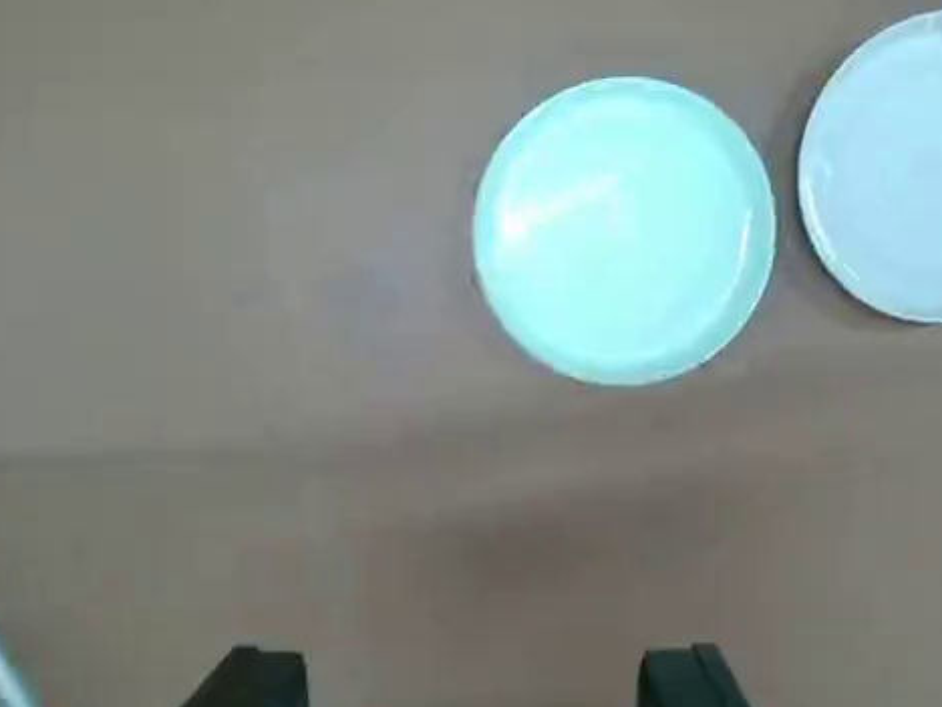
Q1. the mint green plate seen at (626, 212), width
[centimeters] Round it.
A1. 19 cm.

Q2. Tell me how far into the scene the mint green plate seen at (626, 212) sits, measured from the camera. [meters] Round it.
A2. 0.49 m.

